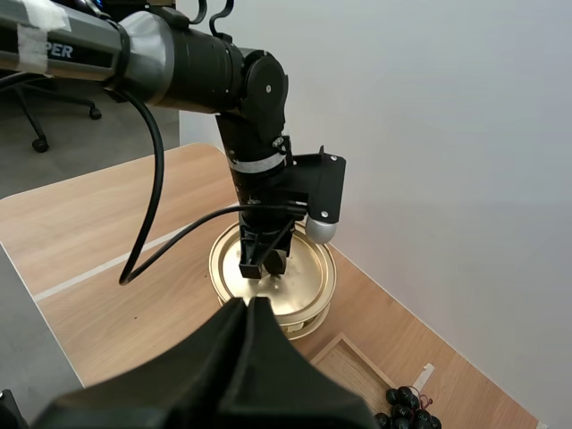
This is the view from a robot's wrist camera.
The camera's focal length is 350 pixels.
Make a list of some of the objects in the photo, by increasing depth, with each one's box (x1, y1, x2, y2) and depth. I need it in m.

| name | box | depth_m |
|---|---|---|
| wooden tray | [311, 333, 396, 415] | 0.501 |
| black office chair | [9, 84, 102, 153] | 1.661 |

